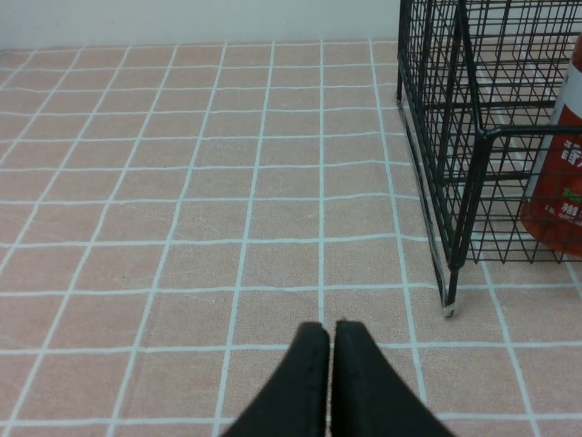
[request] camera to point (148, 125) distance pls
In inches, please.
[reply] I'd say 18.1 inches.
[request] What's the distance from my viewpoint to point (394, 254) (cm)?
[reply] Roughly 33.3 centimeters.
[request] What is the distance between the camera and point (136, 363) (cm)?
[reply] Its depth is about 28.5 centimeters.
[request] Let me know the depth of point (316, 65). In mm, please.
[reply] Somewhere near 531 millimeters.
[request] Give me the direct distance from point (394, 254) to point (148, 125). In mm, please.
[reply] About 242 millimeters, straight-line.
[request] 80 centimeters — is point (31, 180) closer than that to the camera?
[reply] yes
